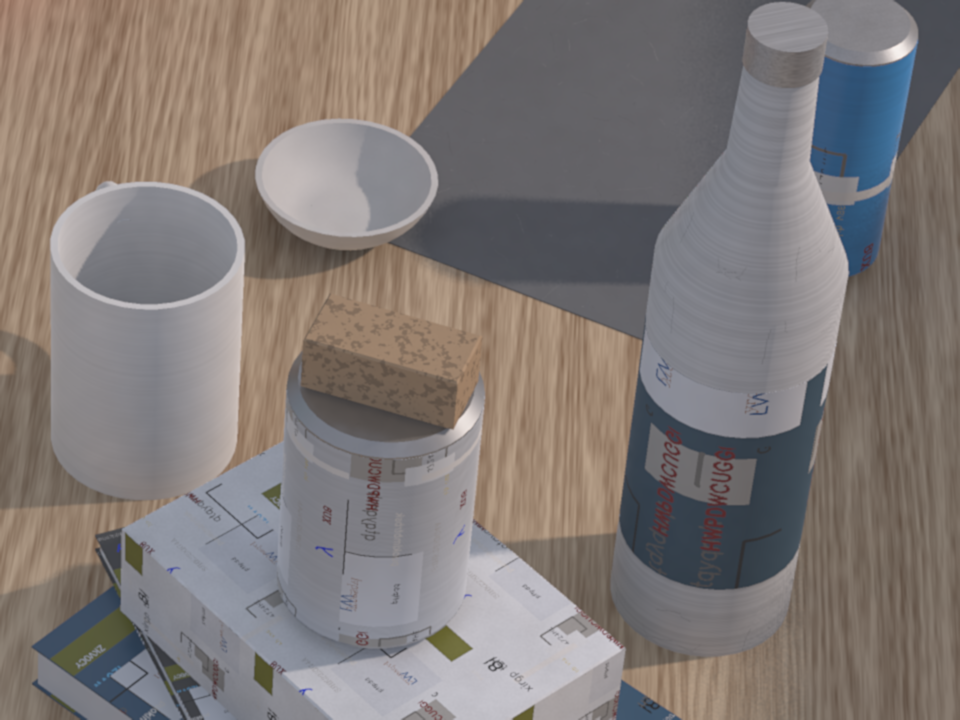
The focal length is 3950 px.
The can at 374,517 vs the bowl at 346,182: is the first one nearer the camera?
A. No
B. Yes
B
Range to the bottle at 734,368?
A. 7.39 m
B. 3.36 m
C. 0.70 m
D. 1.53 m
D
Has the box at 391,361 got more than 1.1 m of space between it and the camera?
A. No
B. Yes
B
